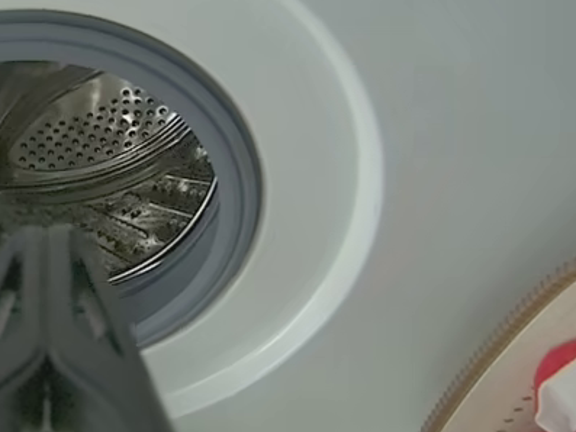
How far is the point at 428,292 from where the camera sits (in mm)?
621

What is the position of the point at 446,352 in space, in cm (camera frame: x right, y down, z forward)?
(12.5, 11.5, 67.9)

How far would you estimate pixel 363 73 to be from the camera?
471 mm

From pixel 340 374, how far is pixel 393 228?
0.551 feet

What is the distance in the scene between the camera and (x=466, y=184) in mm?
555

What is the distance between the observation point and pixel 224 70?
0.465m

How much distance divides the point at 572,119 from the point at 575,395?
187mm

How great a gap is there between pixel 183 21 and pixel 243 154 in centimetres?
11.0

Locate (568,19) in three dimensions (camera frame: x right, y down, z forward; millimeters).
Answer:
(156, -116, 489)

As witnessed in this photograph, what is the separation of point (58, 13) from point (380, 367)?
0.416 m

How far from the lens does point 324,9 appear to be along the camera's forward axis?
436mm

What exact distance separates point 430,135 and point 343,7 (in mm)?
118

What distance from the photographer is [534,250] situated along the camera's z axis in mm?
618

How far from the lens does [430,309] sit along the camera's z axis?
0.634 meters

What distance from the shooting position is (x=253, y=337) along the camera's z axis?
63.6 centimetres

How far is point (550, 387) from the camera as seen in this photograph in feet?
1.909

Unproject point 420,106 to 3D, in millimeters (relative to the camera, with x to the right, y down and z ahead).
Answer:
(78, -69, 500)

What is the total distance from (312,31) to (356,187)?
13.3cm
